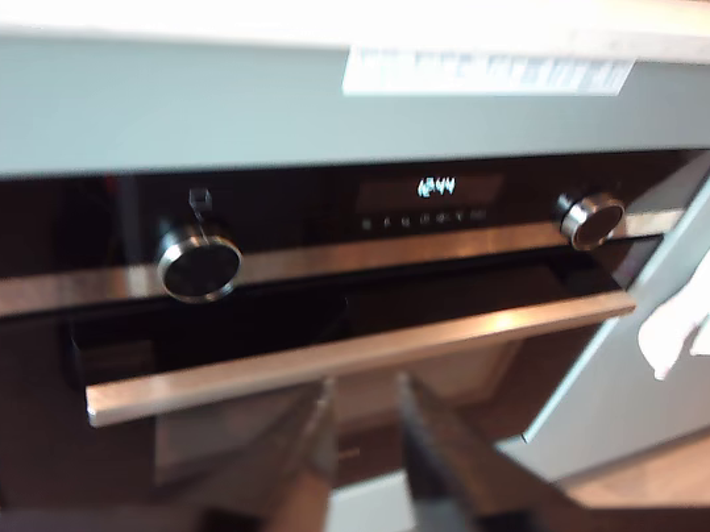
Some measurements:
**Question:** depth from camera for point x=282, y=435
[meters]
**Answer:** 0.10

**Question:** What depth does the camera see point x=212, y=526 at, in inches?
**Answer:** 2

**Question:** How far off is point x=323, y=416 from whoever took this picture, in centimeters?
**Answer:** 11

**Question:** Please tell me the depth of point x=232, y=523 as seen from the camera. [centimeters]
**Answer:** 7

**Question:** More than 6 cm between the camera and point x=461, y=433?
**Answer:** Yes

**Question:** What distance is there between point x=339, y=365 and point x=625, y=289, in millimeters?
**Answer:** 259

